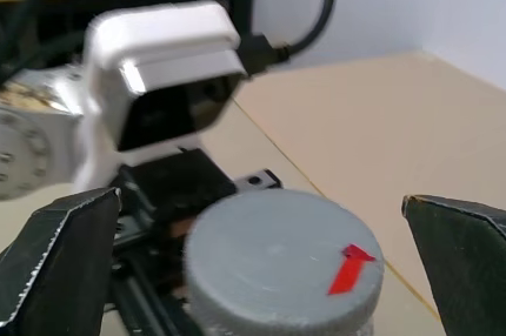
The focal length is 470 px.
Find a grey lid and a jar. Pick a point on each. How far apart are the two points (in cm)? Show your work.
Grey lid: pixel (264, 250), depth ≈ 10.9 cm
Jar: pixel (285, 267), depth ≈ 10.5 cm
Gap in the image plane ≈ 0.5 cm
Depth gap = 10.9 - 10.5 = 0.4 cm
Distance = √(gap in the image plane² + depth gap²) = √(0.5² + 0.4²) = 0.6 cm
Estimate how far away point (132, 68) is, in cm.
13.6
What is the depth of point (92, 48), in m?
0.145
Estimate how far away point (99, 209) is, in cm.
8.7
